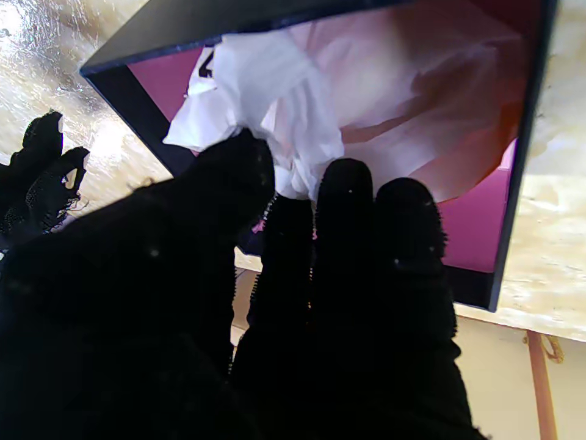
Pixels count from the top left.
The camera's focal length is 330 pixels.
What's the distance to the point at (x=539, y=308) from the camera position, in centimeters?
28.2 centimeters

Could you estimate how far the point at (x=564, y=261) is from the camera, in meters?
0.224 meters

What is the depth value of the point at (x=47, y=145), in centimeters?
20.5 centimeters

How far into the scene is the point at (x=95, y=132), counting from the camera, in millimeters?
310 millimeters

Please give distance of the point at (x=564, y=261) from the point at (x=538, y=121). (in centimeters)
11.7 centimeters

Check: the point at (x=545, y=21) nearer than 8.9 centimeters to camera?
Yes

